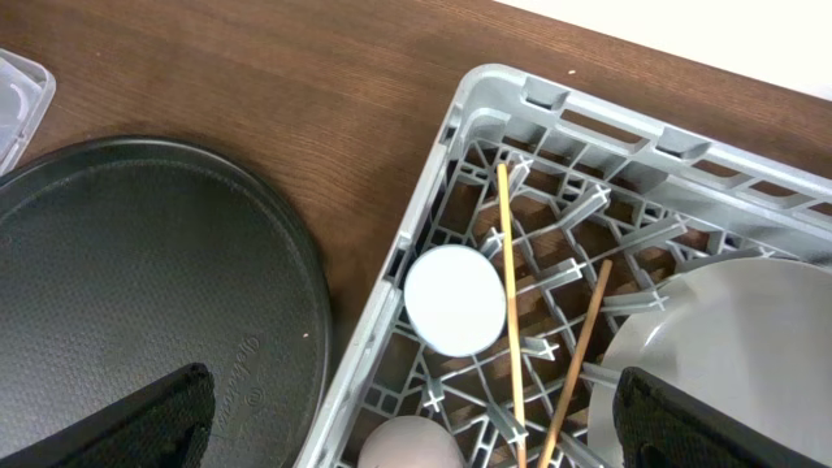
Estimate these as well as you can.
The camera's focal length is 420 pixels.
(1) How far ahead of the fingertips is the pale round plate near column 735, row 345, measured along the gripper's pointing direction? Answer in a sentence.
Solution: Along the gripper's pointing direction, the pale round plate near column 735, row 345 lies ahead of the fingertips by 6.3 in.
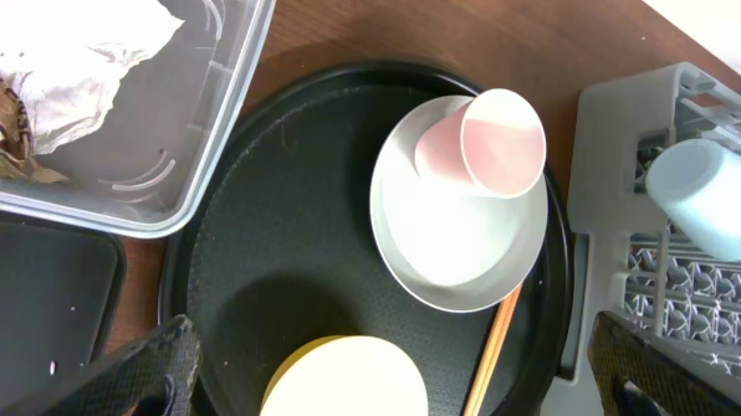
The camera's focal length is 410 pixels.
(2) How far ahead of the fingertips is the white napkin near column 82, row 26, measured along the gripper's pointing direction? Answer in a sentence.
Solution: Along the gripper's pointing direction, the white napkin near column 82, row 26 lies ahead of the fingertips by 6.7 in.
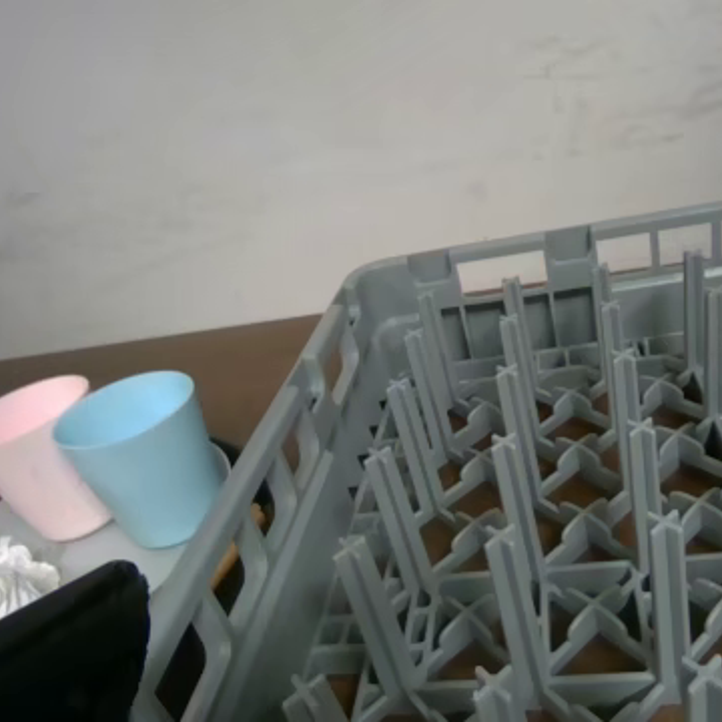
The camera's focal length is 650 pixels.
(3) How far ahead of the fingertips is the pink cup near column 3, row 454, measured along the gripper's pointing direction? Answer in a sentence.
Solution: Along the gripper's pointing direction, the pink cup near column 3, row 454 lies ahead of the fingertips by 9.0 in.
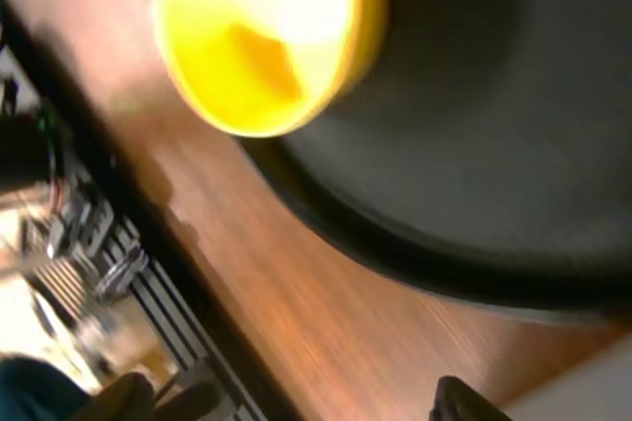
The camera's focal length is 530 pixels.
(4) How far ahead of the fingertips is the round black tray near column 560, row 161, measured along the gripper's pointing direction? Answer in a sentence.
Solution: Along the gripper's pointing direction, the round black tray near column 560, row 161 lies ahead of the fingertips by 5.5 in.
